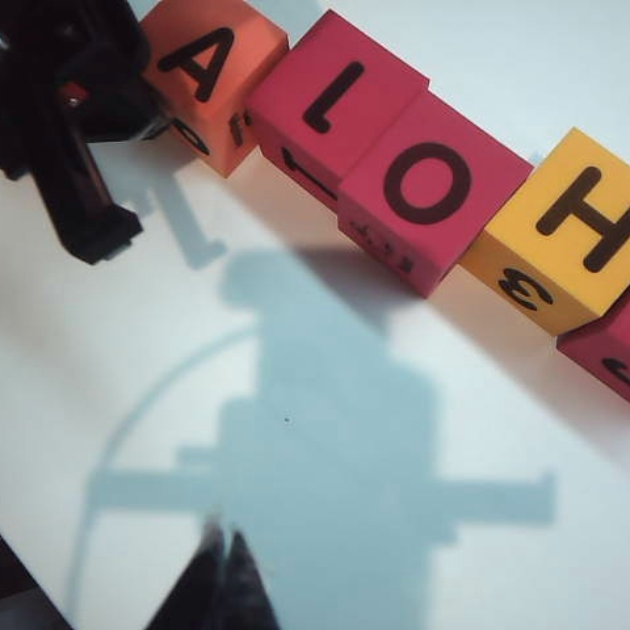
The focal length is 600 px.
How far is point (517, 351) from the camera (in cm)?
25.3
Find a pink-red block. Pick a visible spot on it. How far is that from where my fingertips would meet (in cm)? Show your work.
Where the fingertips would meet: at (226, 545), depth ~ 9.6 cm
Pink-red block: at (419, 197), depth ~ 21.9 cm
Ahead = object depth - fingertip depth = 21.9 - 9.6 = 12.3 cm
Right of the fingertips ~ 5.9 cm
Down from the fingertips ~ -7.9 cm
Straight-line distance = sqrt(ahead**2 + right**2 + down**2) = sqrt(12.3**2 + 5.9**2 + (-7.9)**2) = 15.8 cm
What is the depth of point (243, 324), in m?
0.268
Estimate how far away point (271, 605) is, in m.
0.246
